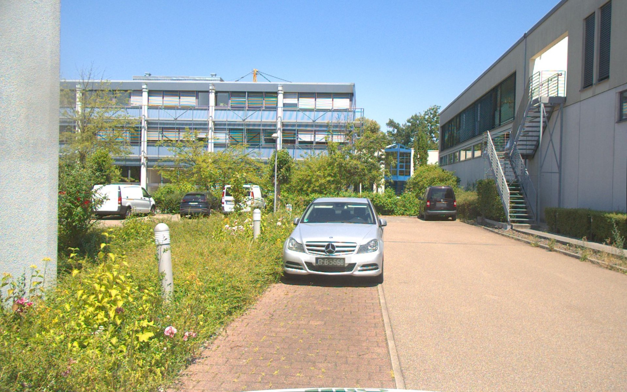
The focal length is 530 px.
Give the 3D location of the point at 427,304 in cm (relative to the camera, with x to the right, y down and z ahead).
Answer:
(156, 152, 752)

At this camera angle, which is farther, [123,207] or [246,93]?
[246,93]

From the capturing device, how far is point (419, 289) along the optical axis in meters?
8.64

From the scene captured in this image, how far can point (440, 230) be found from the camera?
23098 millimetres

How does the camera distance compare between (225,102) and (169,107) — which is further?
(225,102)

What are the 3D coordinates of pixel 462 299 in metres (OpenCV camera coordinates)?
(2.17, 1.53, 7.95)

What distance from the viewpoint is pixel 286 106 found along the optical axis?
51.8 meters

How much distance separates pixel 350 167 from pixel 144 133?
2125 cm

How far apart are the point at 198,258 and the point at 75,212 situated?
30.3 ft

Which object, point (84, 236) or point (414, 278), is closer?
point (414, 278)

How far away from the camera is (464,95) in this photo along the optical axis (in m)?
44.0

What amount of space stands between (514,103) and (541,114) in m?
4.69

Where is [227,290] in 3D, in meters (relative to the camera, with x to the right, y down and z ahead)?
(-1.14, 1.16, 6.61)

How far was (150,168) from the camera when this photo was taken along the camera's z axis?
154ft

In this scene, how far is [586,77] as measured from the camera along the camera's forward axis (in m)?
20.4

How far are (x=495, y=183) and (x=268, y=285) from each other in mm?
18419

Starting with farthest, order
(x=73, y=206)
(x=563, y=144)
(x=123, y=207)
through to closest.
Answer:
(x=123, y=207) → (x=563, y=144) → (x=73, y=206)

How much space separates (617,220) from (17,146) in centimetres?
1493

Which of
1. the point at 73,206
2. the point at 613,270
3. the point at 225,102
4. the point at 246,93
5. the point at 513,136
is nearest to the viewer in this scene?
the point at 613,270

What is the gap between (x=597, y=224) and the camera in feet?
52.9

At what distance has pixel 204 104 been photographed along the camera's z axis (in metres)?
48.7

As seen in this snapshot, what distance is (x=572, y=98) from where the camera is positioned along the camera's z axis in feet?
70.0

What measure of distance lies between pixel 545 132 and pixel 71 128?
35.5 m
